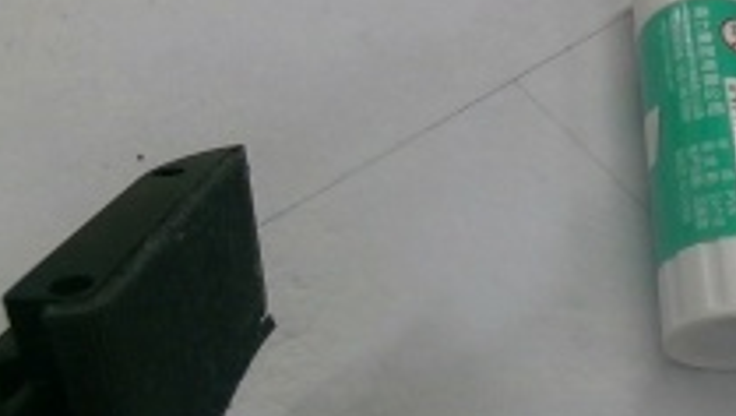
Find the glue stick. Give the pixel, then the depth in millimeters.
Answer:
[709,139], 131 millimeters

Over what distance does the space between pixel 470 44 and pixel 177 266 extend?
10.9 cm

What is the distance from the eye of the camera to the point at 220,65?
0.174 meters

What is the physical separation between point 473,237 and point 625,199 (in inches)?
1.31

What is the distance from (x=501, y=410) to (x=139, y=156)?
0.087 m

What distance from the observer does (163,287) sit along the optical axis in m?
0.083

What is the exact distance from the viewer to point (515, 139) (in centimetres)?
16.2

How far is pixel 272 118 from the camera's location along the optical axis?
165mm

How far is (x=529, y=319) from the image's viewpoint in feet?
0.455

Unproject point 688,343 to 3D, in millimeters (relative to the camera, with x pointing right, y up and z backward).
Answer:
(54, -23, -122)

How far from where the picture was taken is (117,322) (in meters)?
0.076

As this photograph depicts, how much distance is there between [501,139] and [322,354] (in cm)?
6.0

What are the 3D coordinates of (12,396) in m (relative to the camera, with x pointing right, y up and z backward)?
(-0.033, -0.018, -0.077)

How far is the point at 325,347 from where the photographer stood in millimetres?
137

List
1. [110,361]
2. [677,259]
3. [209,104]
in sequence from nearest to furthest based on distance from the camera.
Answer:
1. [110,361]
2. [677,259]
3. [209,104]

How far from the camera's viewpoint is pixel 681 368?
0.132 meters

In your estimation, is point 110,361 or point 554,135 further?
point 554,135

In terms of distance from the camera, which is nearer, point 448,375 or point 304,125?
point 448,375
